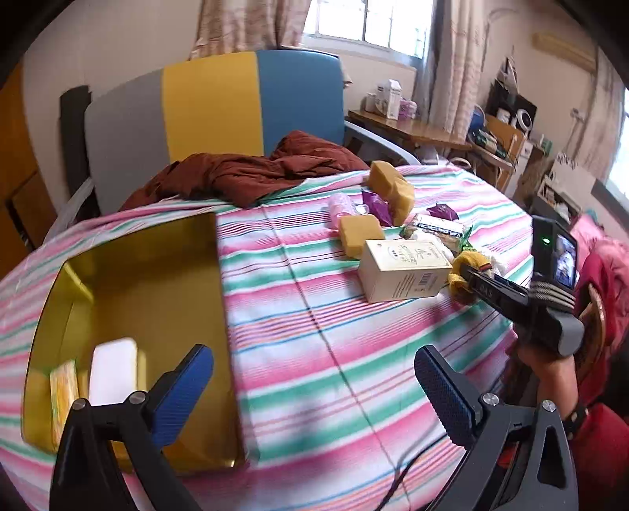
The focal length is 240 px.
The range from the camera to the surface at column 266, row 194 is three hundred ninety-eight millimetres.
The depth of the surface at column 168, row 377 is seventy-six millimetres.
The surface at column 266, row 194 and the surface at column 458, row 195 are four hundred sixty-one millimetres apart.
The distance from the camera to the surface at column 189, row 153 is seven hundred fifty-one millimetres.
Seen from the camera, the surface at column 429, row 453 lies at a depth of one hundred forty-six millimetres.
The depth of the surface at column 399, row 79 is one thousand eighty-seven millimetres.
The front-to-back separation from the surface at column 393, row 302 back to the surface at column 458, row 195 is two hundred thirty-two millimetres.
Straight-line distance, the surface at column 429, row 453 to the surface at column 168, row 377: two hundred four millimetres.
